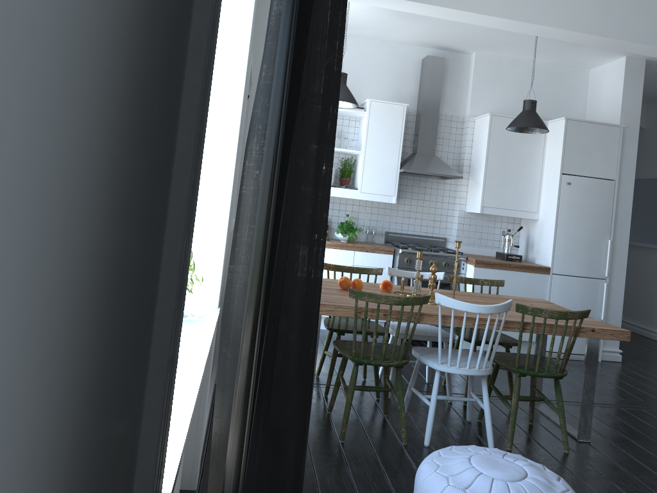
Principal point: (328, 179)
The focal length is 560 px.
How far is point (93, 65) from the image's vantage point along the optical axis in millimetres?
359

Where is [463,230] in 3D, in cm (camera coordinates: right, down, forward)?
(147, 56, 617)

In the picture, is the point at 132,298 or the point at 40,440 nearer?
the point at 40,440

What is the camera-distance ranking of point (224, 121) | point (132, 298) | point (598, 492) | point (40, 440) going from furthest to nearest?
point (598, 492) > point (224, 121) > point (132, 298) > point (40, 440)

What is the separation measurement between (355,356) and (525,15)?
8.81 ft

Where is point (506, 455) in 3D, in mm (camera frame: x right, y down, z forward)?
(695, 1079, 2207)

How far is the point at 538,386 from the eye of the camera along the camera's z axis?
4042 millimetres

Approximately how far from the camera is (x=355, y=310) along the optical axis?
10.1ft

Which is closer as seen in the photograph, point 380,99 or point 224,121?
point 224,121

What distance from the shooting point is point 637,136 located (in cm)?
579

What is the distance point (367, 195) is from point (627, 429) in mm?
2988

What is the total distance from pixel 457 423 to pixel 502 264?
227 cm

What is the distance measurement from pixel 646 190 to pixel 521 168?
2848 millimetres

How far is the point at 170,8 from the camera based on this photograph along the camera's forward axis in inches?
23.9

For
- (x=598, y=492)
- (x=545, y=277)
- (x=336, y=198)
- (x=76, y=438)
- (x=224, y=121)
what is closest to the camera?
(x=76, y=438)

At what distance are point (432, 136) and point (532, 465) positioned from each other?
426cm

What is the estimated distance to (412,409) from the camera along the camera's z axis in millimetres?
3667

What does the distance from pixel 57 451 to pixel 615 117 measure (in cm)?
636

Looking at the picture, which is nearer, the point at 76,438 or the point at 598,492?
the point at 76,438

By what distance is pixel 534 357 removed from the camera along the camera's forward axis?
3588 mm

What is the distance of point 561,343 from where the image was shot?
3227 mm

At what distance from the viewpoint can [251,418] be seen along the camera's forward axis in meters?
0.42

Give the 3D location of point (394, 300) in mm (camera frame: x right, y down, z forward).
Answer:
(358, 655, 3043)
